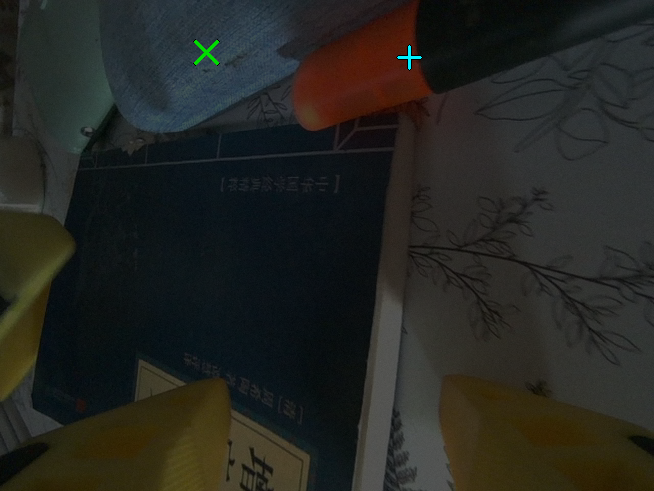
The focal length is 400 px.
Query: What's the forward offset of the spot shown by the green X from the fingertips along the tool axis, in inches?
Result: about 1.6 inches
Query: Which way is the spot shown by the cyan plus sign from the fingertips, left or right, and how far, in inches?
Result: 0.6 inches right
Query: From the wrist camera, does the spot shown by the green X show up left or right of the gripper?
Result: left
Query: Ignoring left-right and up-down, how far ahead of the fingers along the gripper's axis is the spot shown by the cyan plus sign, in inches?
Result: about 0.6 inches
